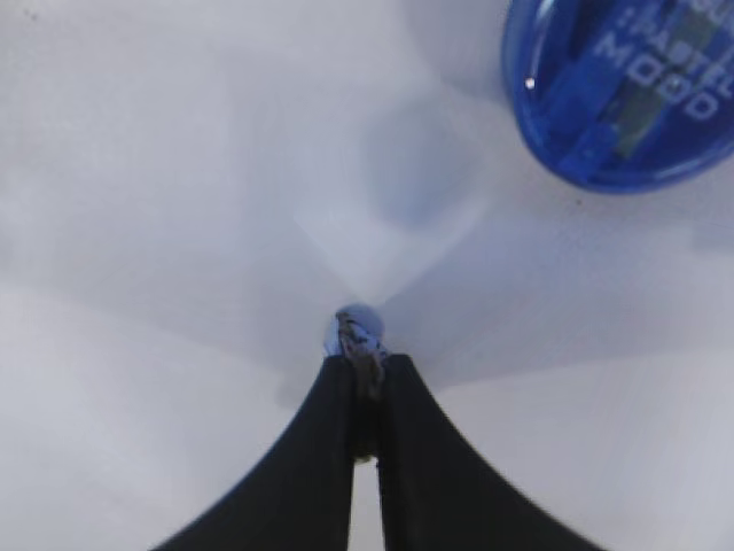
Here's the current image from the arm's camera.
- What is the depth value of the point at (171, 92)?
1: 3.8 in
2: 5.9 in
3: 9.0 in
4: 2.5 in
- 1
- What is the depth value of the point at (653, 137)?
1: 1.9 in
2: 4.5 in
3: 6.8 in
4: 2.9 in
- 4
- What is the depth value of the point at (596, 29)?
1: 0.6 in
2: 2.6 in
3: 1.2 in
- 2
- What is the depth value of the point at (247, 254)?
1: 8.2 in
2: 1.4 in
3: 2.5 in
4: 4.5 in
- 4
